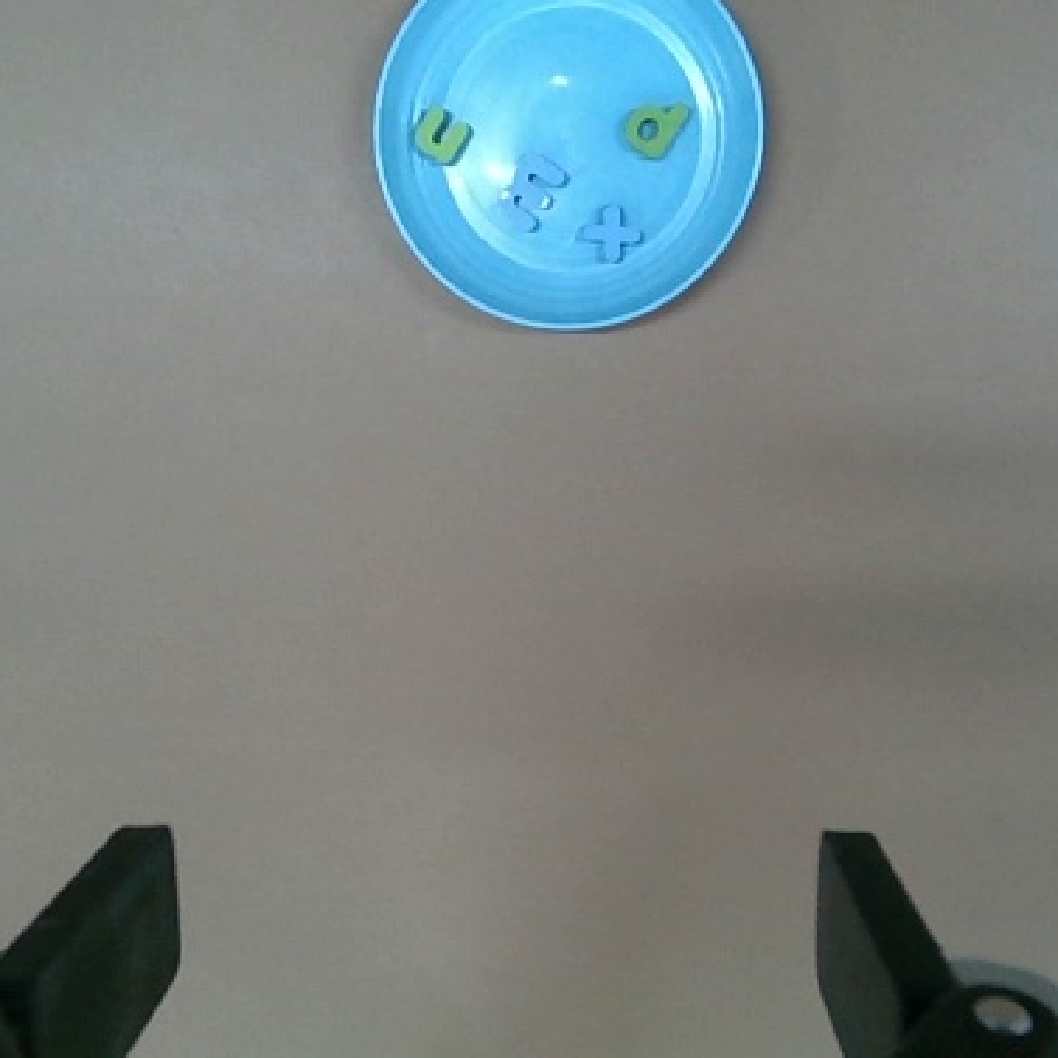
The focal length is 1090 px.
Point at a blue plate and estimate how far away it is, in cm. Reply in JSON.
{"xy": [571, 88], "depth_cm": 56.8}
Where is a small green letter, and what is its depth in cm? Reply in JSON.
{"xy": [652, 130], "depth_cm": 56.9}
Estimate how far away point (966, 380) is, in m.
0.59
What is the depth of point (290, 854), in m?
0.65
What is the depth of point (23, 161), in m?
0.59
